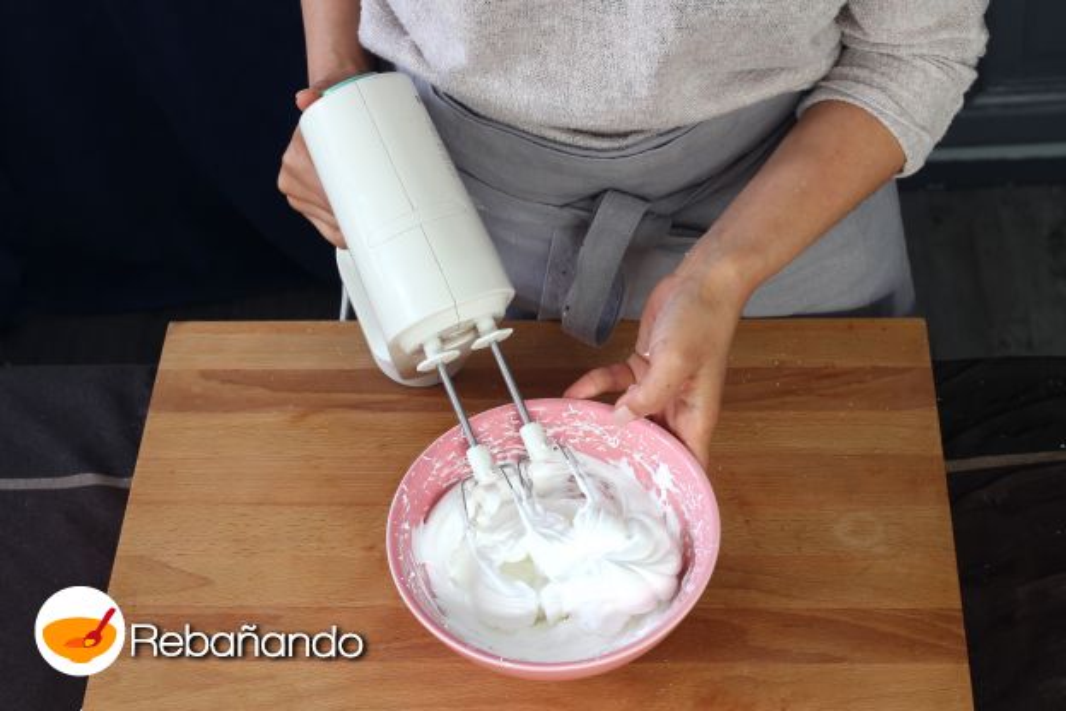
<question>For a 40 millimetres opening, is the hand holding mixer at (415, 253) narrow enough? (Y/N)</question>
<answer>N.</answer>
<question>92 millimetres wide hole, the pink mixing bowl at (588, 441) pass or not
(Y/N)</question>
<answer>N.</answer>
